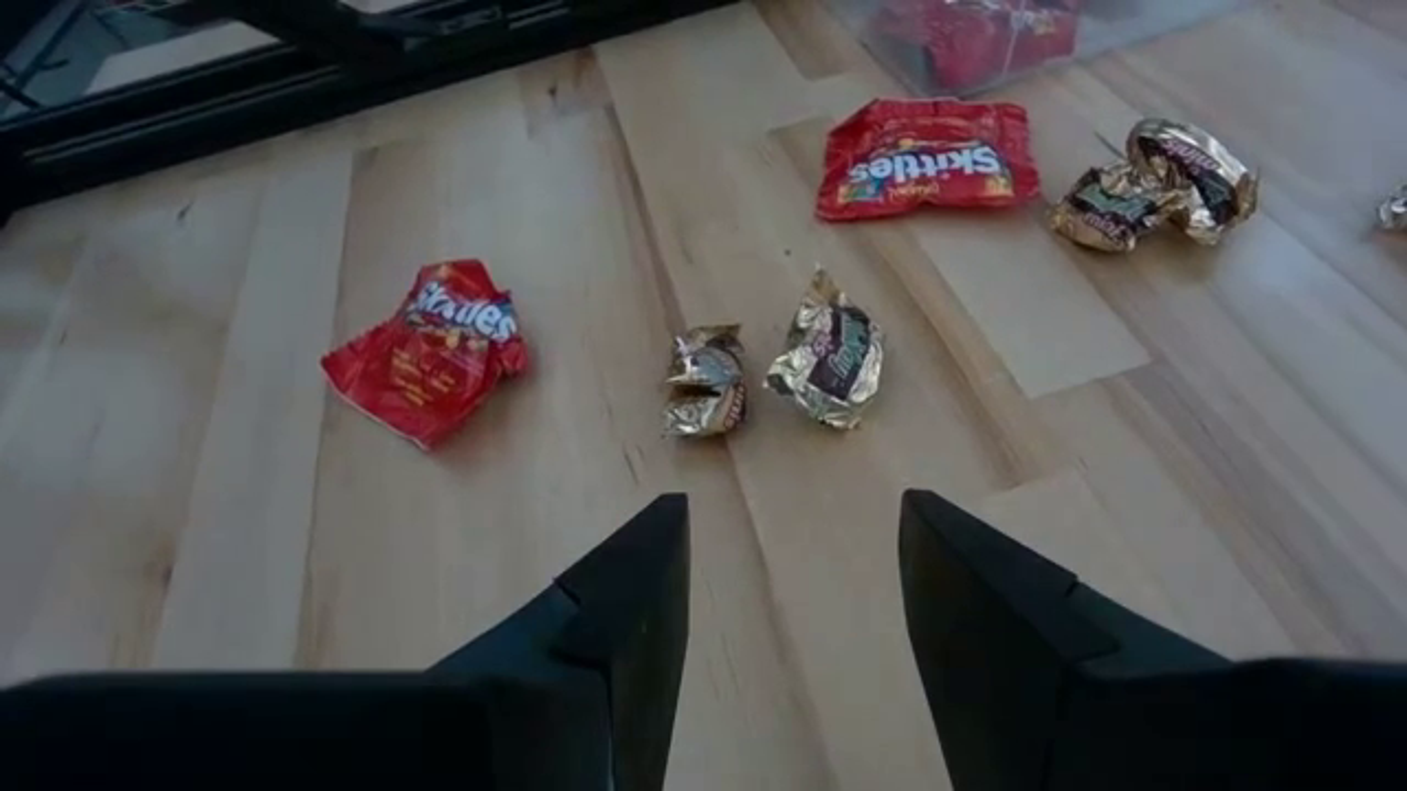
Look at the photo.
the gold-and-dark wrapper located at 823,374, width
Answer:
3.1cm
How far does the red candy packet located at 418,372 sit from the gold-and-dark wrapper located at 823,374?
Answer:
14.2cm
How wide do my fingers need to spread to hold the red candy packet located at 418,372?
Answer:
6.5cm
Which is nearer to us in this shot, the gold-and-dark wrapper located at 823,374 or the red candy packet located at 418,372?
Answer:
the gold-and-dark wrapper
